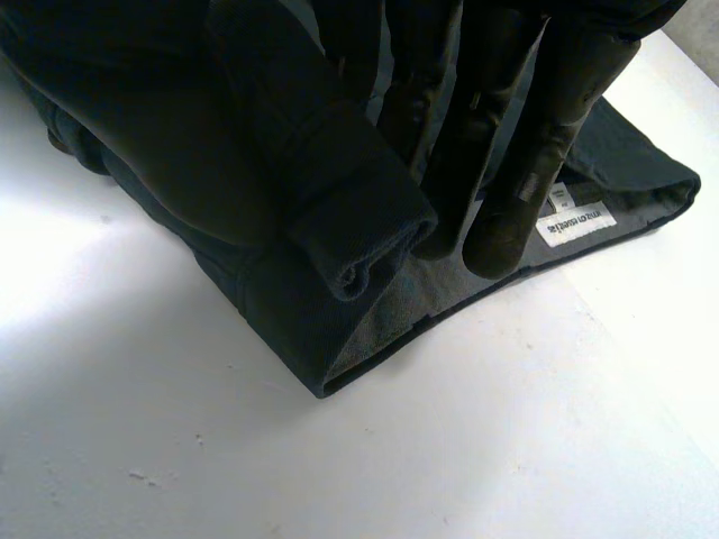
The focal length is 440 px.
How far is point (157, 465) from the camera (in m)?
0.13
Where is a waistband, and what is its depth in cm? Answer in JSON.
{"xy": [447, 294], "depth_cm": 18.7}
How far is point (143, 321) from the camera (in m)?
0.14
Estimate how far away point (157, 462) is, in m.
0.13
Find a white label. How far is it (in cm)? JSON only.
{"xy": [575, 224], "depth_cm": 25.1}
